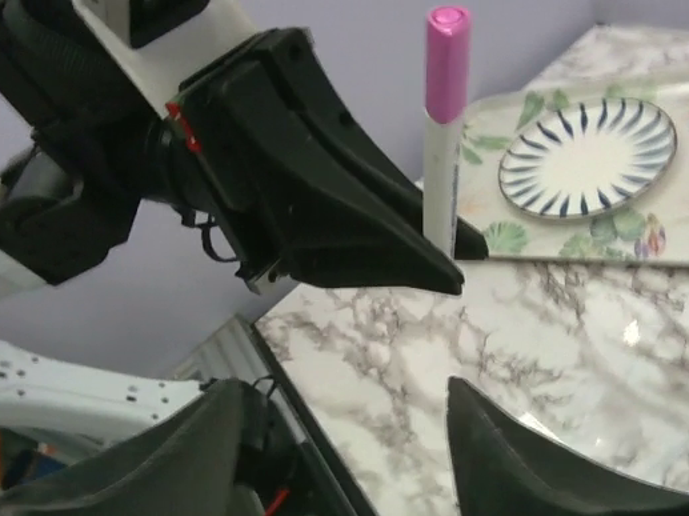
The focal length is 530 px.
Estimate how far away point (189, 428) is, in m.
0.105
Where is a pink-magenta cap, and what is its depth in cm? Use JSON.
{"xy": [448, 23], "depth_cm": 13.7}
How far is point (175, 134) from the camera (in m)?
0.202
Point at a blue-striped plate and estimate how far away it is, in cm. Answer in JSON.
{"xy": [588, 156], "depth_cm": 64.1}
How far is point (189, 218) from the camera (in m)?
0.284
